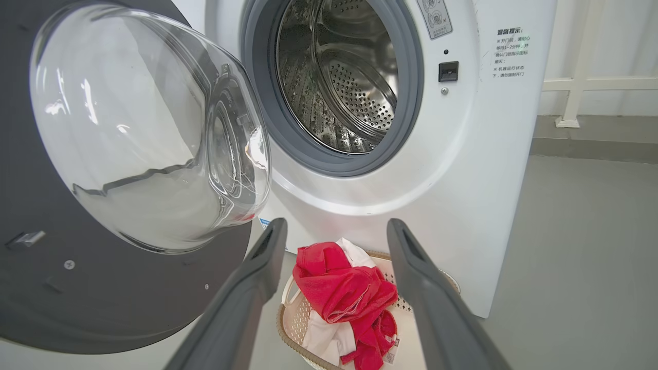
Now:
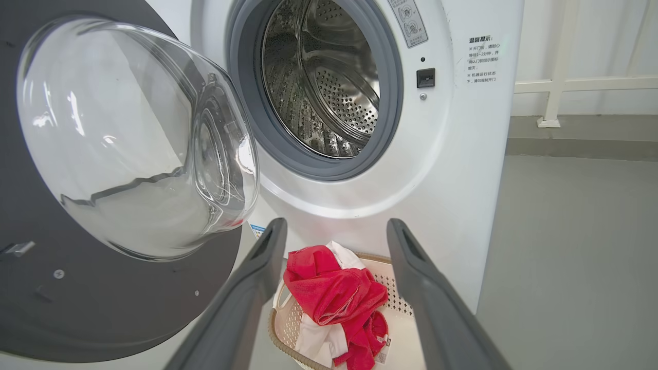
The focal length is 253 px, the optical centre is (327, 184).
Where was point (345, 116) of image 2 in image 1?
[358, 112]
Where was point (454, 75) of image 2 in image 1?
[479, 68]
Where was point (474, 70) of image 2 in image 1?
[501, 64]
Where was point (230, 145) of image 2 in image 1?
[243, 137]
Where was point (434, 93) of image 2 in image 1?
[457, 87]
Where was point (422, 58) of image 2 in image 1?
[446, 51]
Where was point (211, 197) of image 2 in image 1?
[223, 190]
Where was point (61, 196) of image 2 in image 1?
[74, 186]
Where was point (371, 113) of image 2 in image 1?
[385, 108]
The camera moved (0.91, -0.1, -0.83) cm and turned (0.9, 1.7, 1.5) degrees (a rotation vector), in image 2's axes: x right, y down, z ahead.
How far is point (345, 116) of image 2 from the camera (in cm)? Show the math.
Same point in image 1: (358, 112)
Lens distortion: small
Corrected for the turn = (358, 112) rotated by (-0.9, -1.7, -1.5) degrees = (348, 116)
Shift in x = 348 - 345 = 3 px, too small to triangulate
Depth by eye ~ 76.3 cm
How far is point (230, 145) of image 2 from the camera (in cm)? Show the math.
Same point in image 1: (243, 137)
Lens distortion: small
Corrected for the turn = (243, 137) rotated by (-0.9, -1.7, -1.5) degrees = (234, 143)
Shift in x = 234 - 230 = 4 px, too small to triangulate
Depth by eye ~ 34.9 cm
